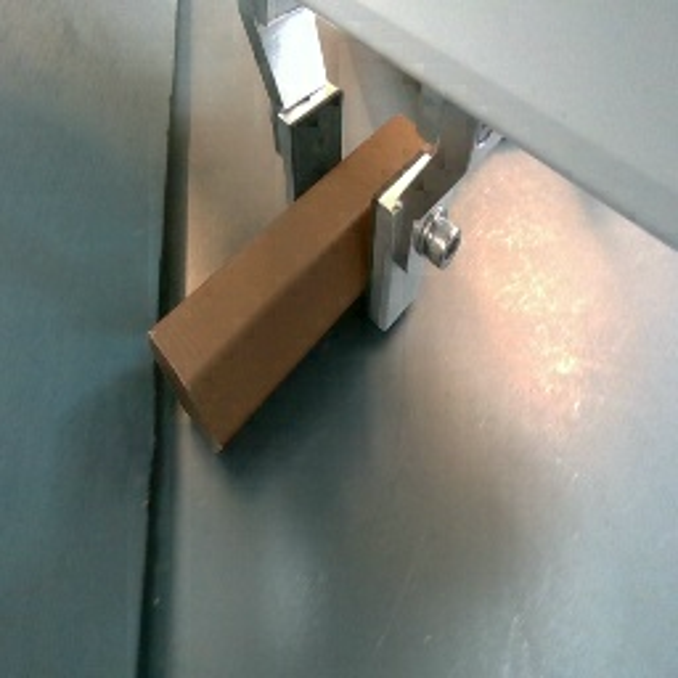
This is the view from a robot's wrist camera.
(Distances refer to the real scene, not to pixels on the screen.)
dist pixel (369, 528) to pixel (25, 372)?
9.2 centimeters
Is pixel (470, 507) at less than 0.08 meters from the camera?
No
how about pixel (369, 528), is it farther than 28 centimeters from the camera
No
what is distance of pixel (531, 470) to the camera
12.3 centimeters
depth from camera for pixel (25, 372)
9.8 centimeters
